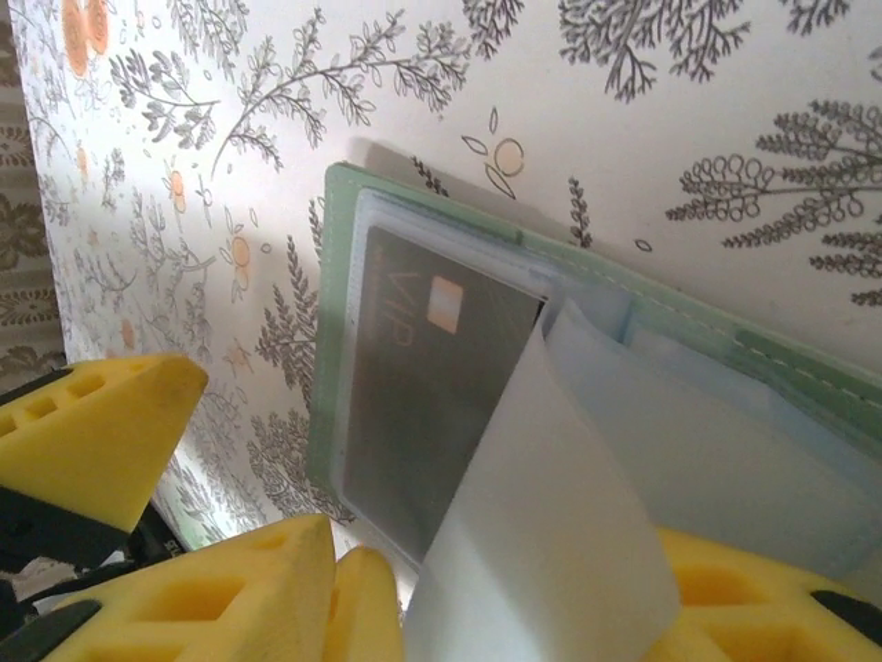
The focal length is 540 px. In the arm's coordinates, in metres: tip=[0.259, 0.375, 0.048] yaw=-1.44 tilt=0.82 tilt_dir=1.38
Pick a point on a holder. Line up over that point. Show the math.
Holder: pixel (324, 345)
Going straight down, the gripper lands at: (560, 471)
Gap right in the picture ~ -0.076 m
Gap up in the picture ~ 0.018 m
Picture right, in the arm's axes = (cos(yaw), sin(yaw)) = (cos(-1.44), sin(-1.44)) = (0.130, -0.991)
Picture up, in the arm's axes = (-sin(yaw), cos(yaw)) = (0.991, 0.130)
Move = gap right * picture right + gap up * picture up = -0.076 * (0.130, -0.991) + 0.018 * (0.991, 0.130) = (0.008, 0.078) m
Target = tip + move = (0.259, 0.375) + (0.008, 0.078) = (0.267, 0.453) m
Distance to move = sqrt(0.008**2 + 0.078**2) = 0.078 m
Already lined up (within 0.02 m)? 0.078 >= 0.02, so no
